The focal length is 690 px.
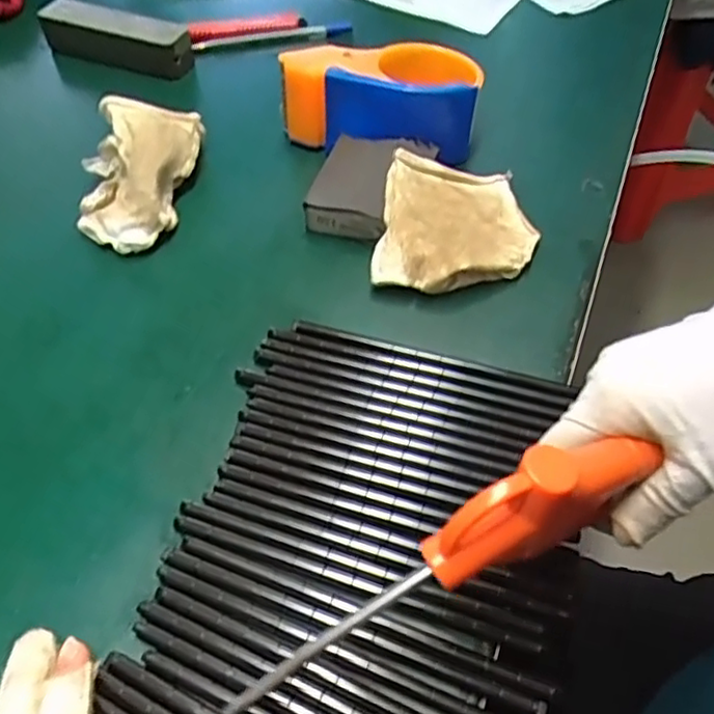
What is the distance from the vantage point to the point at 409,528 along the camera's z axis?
0.32 meters

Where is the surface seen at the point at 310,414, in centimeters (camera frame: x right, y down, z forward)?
(-2.4, 3.0, 35.8)

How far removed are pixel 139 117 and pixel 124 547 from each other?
287mm

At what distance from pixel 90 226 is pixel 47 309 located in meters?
0.06

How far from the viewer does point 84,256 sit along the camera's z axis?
44.4 centimetres

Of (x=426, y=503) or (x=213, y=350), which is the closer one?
(x=426, y=503)

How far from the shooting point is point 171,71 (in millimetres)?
570

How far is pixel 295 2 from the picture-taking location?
0.68m

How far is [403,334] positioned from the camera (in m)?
0.39

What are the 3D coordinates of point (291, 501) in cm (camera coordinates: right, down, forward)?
(-3.1, 6.9, 32.6)

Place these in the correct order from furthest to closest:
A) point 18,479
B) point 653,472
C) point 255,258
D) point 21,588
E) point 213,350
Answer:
1. point 255,258
2. point 213,350
3. point 18,479
4. point 21,588
5. point 653,472

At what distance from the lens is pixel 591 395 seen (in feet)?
0.88

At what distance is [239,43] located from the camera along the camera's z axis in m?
0.60

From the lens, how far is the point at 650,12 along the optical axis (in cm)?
72.9

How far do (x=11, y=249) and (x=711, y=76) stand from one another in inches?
60.22

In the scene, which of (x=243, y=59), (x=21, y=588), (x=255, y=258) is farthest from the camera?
(x=243, y=59)

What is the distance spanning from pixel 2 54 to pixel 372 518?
56.2 cm

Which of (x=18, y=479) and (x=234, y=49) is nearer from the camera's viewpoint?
(x=18, y=479)

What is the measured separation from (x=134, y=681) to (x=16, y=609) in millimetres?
64

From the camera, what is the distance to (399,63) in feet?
1.62

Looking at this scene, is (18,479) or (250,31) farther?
(250,31)

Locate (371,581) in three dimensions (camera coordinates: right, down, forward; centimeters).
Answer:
(0.6, 9.9, 30.1)

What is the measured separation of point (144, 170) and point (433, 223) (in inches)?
7.26
